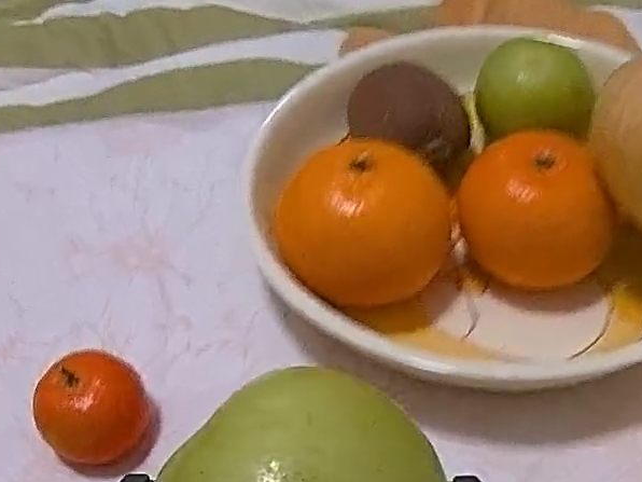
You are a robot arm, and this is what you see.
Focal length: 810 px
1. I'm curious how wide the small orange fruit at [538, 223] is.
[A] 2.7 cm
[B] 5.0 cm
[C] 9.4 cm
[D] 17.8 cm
[B]
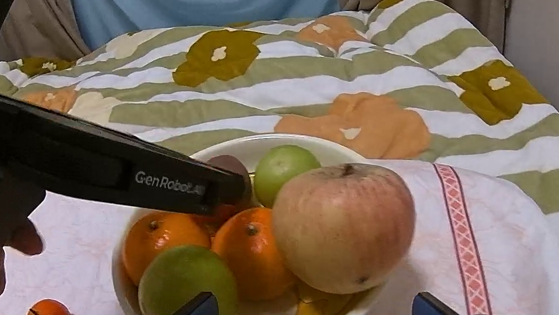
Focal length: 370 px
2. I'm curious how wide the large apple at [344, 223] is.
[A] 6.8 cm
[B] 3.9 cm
[A]
